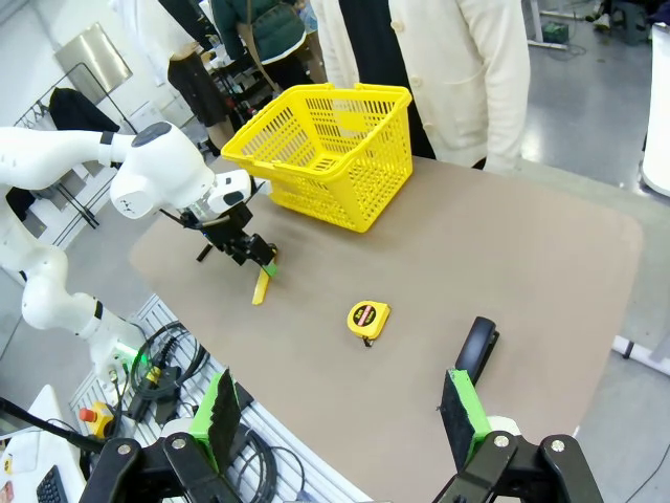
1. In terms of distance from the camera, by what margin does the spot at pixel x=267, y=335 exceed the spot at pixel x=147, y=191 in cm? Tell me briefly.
23.6 cm.
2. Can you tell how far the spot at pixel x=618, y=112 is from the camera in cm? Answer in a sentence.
It's about 164.7 cm away.
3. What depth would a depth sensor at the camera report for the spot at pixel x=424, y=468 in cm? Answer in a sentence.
I'd estimate 44.7 cm.
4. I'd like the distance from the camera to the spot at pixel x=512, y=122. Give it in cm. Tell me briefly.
About 61.1 cm.
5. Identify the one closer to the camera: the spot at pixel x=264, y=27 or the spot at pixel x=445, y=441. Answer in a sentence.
That's the spot at pixel x=445, y=441.
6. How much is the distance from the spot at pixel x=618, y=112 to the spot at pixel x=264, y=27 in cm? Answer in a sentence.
My estimate is 205.8 cm.
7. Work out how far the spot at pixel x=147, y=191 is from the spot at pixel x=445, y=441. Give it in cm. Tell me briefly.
Approximately 53.5 cm.
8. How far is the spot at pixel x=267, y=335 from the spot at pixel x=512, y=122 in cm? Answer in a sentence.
I'd say 61.8 cm.
